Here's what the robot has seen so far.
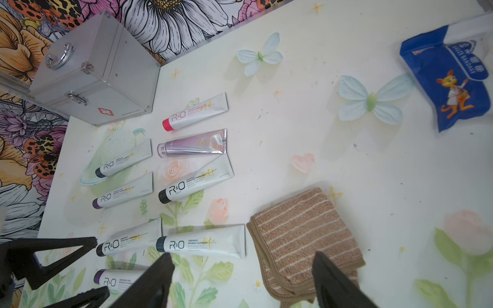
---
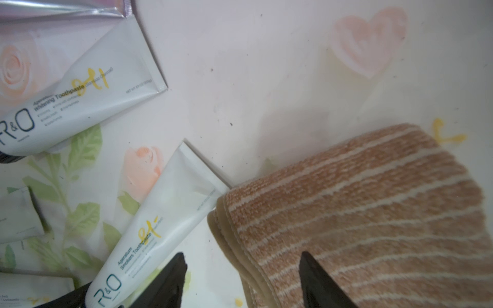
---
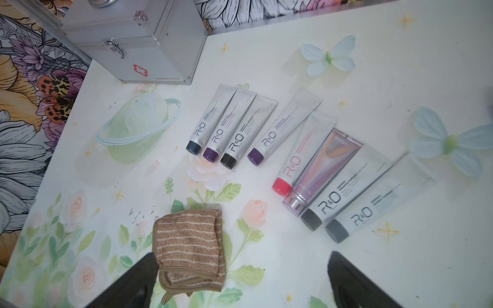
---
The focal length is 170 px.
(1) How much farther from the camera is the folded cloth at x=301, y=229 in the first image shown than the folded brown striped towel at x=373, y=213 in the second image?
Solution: 15.3cm
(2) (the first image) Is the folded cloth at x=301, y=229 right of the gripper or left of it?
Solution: right
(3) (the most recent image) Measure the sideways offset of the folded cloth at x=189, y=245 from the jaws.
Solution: 9.3cm to the left
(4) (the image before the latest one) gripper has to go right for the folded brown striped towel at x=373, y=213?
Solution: yes
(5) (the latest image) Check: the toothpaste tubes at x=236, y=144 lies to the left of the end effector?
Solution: yes
